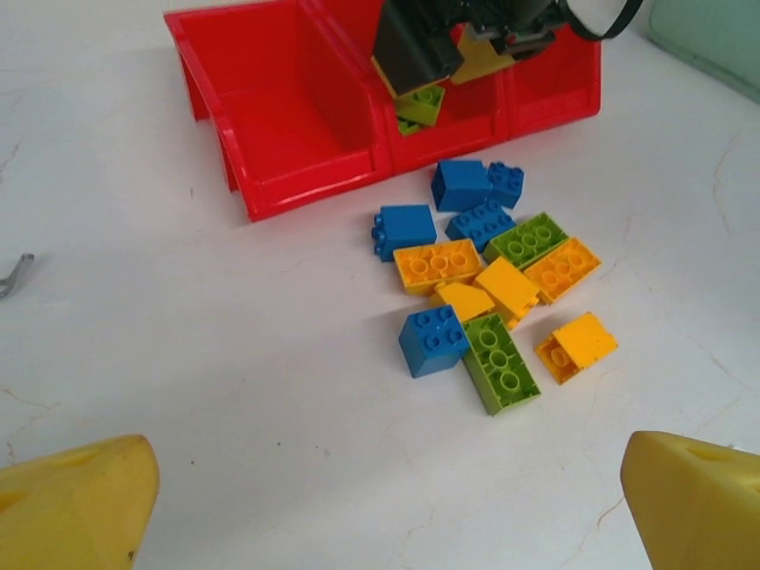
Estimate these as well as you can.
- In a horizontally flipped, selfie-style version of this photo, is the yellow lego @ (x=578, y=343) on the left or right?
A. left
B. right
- A.
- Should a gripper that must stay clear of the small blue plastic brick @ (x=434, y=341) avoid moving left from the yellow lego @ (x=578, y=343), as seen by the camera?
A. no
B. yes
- B.
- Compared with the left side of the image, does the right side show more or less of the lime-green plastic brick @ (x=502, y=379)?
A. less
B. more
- B.
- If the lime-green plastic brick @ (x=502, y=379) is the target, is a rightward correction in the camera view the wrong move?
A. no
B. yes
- A.
